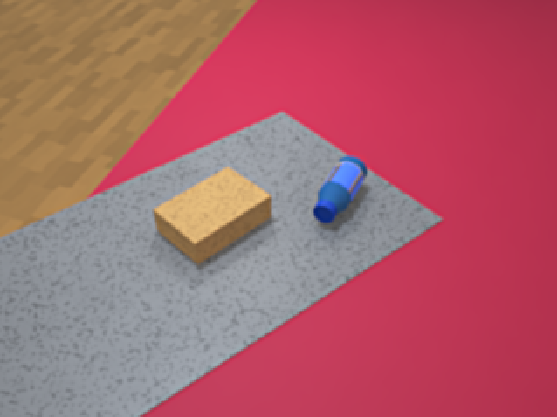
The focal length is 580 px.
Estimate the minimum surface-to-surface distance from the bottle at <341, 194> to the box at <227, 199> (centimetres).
around 5.6 centimeters

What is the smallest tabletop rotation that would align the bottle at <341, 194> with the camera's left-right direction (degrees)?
around 64°

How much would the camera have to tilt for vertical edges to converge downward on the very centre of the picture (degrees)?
around 48°

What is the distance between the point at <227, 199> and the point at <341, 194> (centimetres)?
around 15.0 centimeters

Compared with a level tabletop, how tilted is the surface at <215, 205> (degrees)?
around 0°

